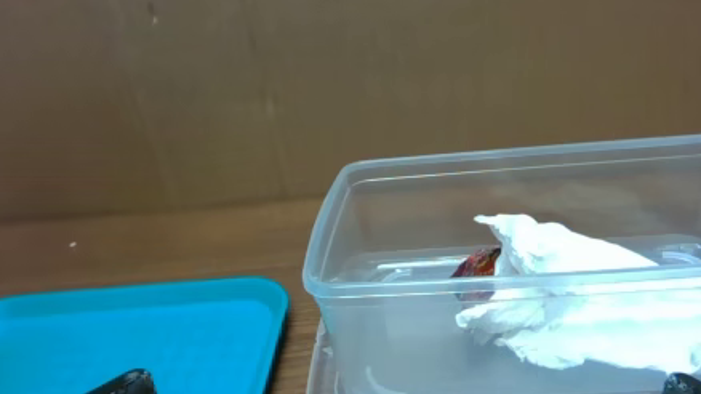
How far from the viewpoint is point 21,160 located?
27.15 inches

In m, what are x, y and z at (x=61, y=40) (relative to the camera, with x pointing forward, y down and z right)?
(0.616, -0.174, -0.318)

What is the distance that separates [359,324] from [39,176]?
572 mm

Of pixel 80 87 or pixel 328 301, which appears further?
pixel 80 87

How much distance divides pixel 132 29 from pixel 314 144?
0.233 metres

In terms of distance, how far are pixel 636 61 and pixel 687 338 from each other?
34.7cm

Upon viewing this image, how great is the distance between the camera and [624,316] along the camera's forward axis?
328mm

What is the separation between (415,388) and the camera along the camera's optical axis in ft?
1.075

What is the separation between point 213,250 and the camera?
1.868 feet

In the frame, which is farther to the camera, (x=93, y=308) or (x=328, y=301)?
(x=93, y=308)

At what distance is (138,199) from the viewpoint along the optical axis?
0.692 m

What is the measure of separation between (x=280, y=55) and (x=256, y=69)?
0.033 metres

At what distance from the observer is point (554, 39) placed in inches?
21.40

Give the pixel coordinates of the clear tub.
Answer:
[538, 162]

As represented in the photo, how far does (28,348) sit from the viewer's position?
453 millimetres

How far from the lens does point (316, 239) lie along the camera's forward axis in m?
0.327

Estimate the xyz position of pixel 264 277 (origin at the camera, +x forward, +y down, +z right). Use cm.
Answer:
(50.3, 7.7, -7.9)

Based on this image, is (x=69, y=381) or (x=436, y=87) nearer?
(x=69, y=381)
